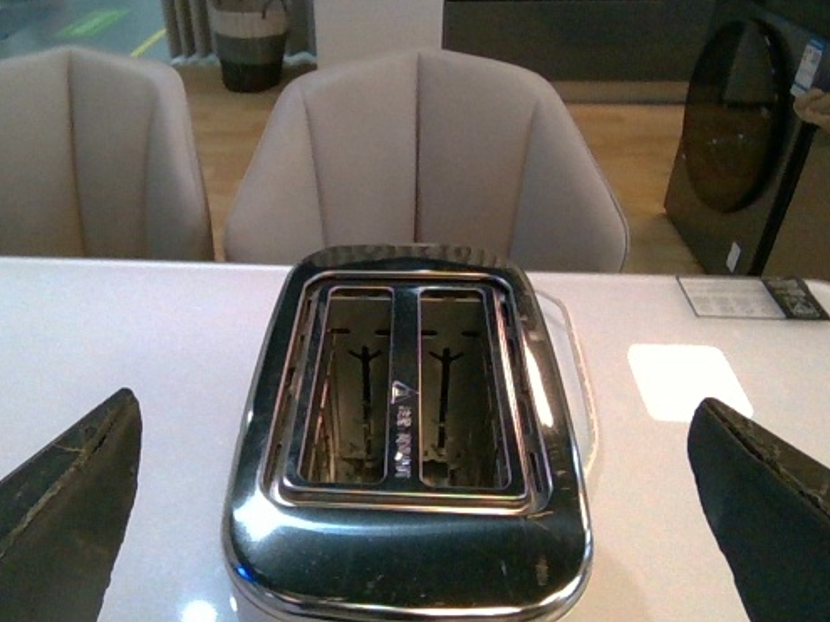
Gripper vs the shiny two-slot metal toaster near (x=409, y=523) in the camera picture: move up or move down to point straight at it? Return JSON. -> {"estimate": "down"}
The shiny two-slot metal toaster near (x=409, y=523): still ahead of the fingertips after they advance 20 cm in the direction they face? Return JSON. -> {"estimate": false}
